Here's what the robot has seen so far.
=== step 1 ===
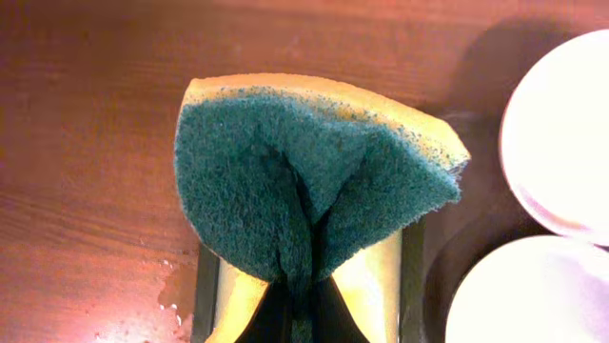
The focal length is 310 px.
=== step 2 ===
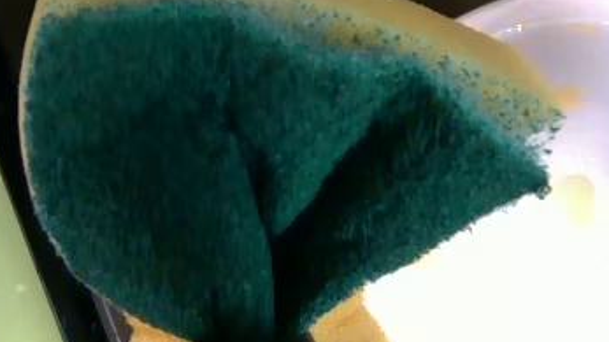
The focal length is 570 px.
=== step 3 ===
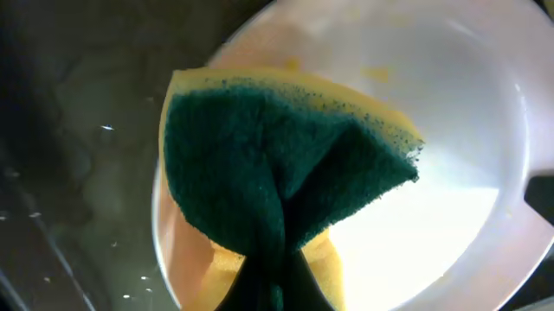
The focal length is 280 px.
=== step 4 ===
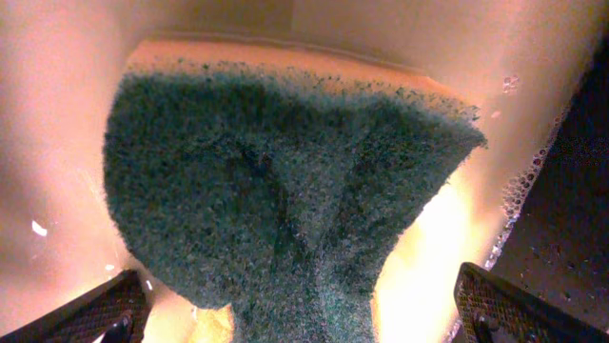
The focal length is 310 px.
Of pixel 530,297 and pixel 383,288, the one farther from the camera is pixel 383,288.
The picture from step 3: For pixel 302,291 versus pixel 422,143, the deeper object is pixel 422,143.
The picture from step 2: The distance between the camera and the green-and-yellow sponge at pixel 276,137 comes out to 8 cm.
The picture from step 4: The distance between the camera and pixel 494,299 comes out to 8 cm.
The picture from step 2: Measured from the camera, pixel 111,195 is 8 cm away.
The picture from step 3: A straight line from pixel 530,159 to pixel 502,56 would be 6 cm long.
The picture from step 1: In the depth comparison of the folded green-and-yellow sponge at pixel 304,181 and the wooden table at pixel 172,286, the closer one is the folded green-and-yellow sponge.
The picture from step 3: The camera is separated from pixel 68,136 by 11 cm.
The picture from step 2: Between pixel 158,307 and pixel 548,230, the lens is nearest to pixel 158,307.
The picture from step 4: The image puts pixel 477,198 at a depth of 11 cm.
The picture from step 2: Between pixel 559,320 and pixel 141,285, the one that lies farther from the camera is pixel 559,320.
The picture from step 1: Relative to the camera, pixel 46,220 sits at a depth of 31 cm.
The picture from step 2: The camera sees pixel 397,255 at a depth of 8 cm.
